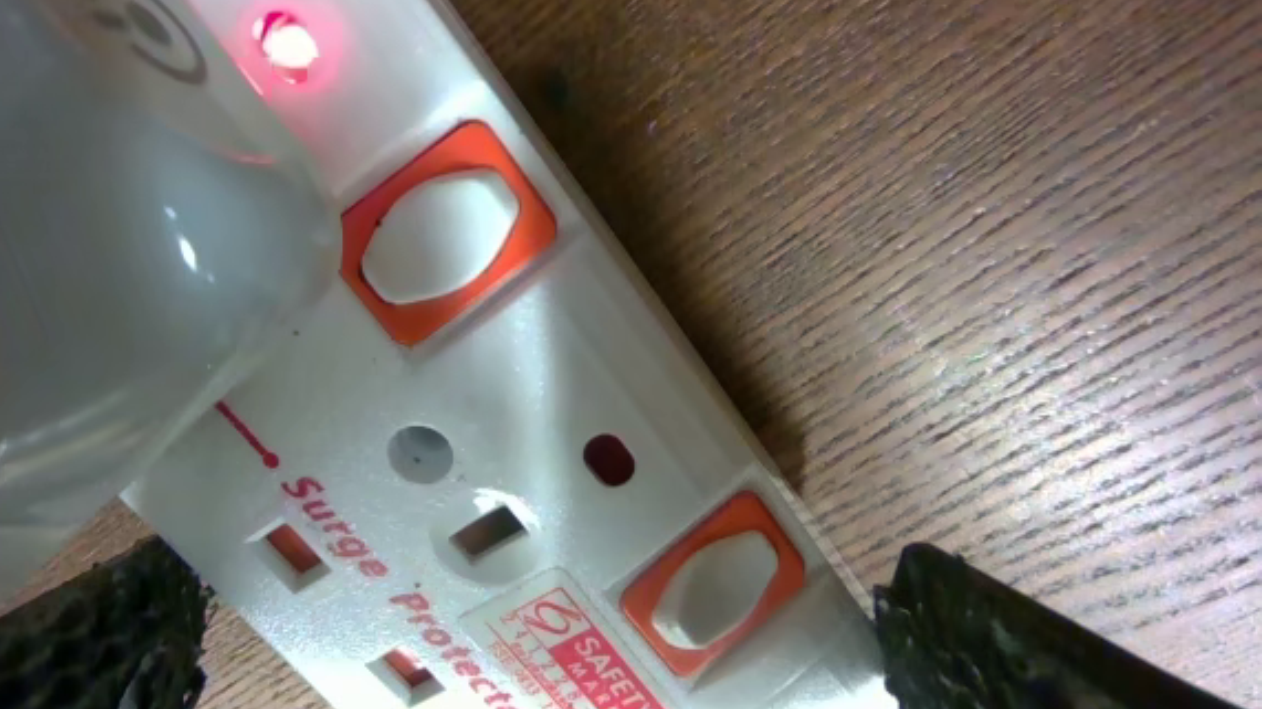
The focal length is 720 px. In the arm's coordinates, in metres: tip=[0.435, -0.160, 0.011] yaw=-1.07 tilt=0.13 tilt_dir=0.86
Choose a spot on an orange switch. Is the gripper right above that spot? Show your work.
Orange switch: at (728, 575)
Going straight down, the gripper lands at: (546, 574)
Error right in the image ≈ 0.022 m
Error up in the image ≈ 0.005 m
Image right, in the arm's axes = (cos(yaw), sin(yaw)) = (cos(-1.07), sin(-1.07)) = (0.480, -0.877)
Image up, in the arm's axes = (-sin(yaw), cos(yaw)) = (0.877, 0.480)
Move = error right * image right + error up * image up = 0.022 * (0.480, -0.877) + 0.005 * (0.877, 0.480) = (0.015, -0.017) m
Target = tip + move = (0.435, -0.160) + (0.015, -0.017) = (0.450, -0.177) m
Length of the move = sqrt(0.015^2 + (-0.017)^2) = 0.023 m
Lined up (within 0.02 m)? 0.023 >= 0.02, so no
